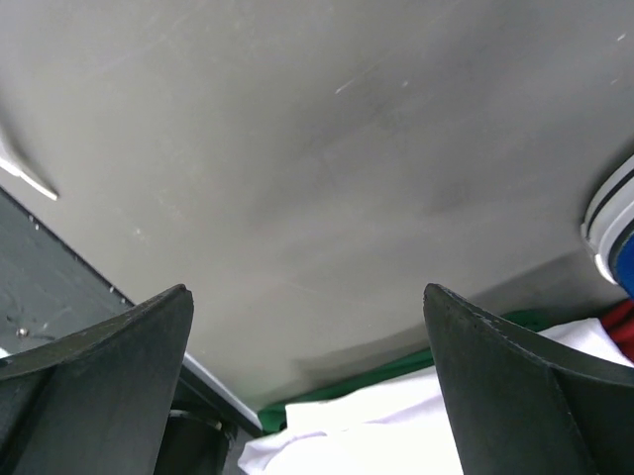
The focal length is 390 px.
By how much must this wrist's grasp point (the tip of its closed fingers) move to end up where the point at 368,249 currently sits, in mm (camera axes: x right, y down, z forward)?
(29, -16, 44)

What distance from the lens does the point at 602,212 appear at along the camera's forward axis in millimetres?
153

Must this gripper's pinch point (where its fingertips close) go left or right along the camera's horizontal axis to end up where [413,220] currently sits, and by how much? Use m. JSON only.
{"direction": "right", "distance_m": 0.049}

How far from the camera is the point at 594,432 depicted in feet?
0.198

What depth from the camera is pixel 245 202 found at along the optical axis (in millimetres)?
184

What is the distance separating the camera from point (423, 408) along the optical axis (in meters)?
0.202

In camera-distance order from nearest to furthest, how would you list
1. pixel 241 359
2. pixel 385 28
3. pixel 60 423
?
pixel 60 423
pixel 385 28
pixel 241 359

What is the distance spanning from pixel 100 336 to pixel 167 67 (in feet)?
0.355

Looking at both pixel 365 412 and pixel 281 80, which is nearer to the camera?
pixel 281 80

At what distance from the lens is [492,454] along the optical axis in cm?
9.4

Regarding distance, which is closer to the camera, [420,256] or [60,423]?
[60,423]

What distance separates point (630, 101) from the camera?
14.2cm

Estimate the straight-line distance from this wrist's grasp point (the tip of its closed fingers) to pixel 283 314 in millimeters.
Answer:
83

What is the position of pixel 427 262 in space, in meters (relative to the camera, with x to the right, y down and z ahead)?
(0.055, 0.011, 0.195)

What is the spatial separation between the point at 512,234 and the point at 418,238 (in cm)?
4.3

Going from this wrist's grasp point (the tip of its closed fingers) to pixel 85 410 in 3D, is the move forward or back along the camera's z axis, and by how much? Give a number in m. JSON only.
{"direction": "back", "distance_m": 0.070}

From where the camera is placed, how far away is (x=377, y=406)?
216 millimetres

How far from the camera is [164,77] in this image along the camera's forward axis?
0.153 metres

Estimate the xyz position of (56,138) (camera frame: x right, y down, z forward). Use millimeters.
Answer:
(-117, -46, 173)

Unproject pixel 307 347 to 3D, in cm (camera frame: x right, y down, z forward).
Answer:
(-0.6, 6.7, 24.3)

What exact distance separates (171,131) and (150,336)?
0.310ft

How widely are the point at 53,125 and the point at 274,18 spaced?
11.0 cm

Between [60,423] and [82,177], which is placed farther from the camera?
[82,177]

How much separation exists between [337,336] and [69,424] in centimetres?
17.3

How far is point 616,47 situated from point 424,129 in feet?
0.222

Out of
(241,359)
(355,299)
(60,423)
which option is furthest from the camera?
(241,359)

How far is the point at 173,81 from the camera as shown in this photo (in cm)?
15.3
